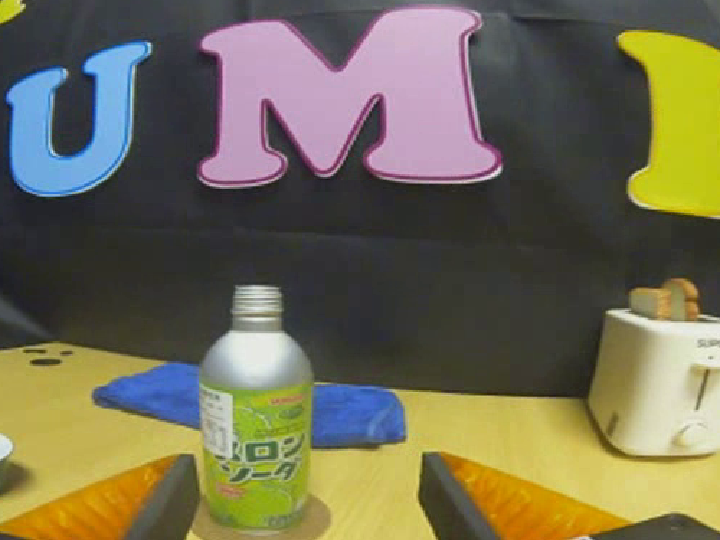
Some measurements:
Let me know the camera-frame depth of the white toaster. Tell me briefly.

Looks like 31 cm.

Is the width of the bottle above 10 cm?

Nope.

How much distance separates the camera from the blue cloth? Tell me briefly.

Approximately 48 cm.

